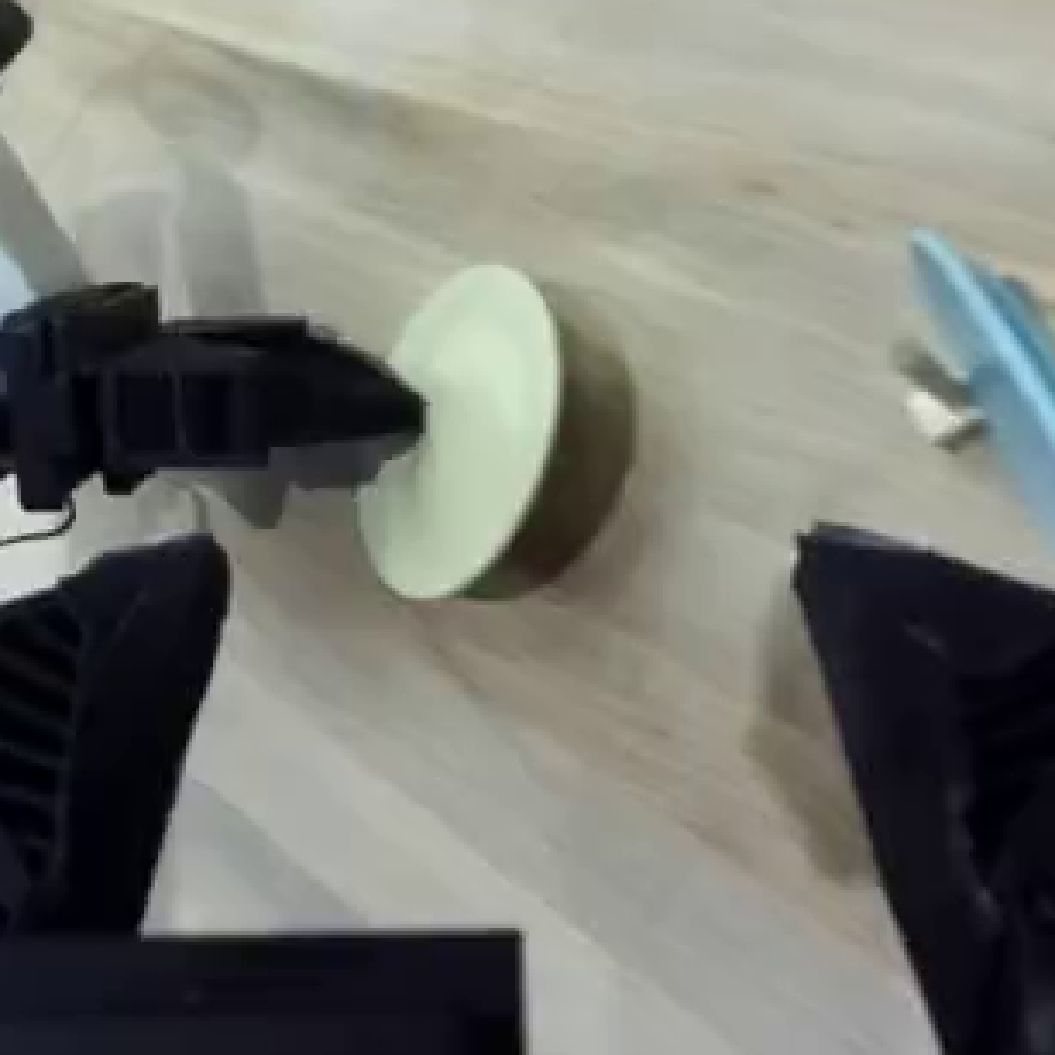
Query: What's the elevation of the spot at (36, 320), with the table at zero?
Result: 12.1 cm.
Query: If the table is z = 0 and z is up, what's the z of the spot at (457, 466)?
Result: 2.3 cm.
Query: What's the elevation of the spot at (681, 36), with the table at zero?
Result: 0.0 cm.
